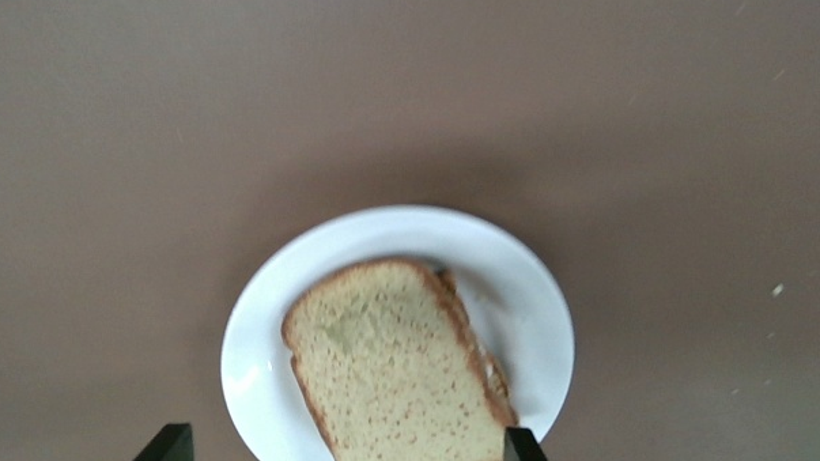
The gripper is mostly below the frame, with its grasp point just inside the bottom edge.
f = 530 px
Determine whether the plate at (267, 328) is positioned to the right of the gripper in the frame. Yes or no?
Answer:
no
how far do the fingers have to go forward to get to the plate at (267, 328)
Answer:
164 millimeters
